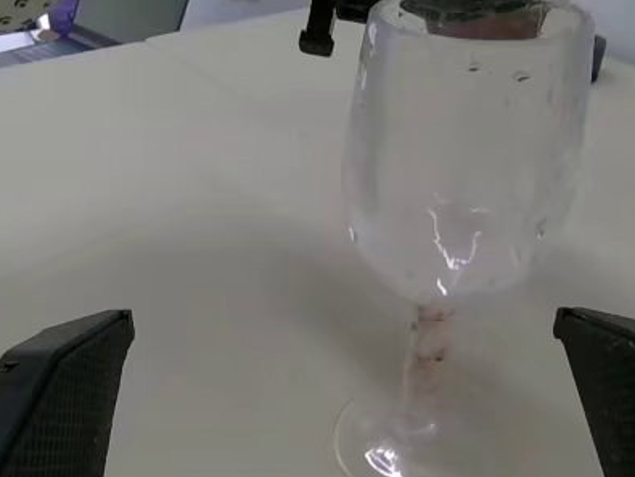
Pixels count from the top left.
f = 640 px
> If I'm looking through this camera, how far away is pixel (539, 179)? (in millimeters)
169 millimeters
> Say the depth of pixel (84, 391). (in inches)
3.1 inches
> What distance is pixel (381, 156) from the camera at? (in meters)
0.171 meters
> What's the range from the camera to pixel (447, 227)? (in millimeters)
172 millimeters
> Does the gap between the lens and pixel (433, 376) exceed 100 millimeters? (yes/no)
yes
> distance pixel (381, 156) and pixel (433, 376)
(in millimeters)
98 millimeters
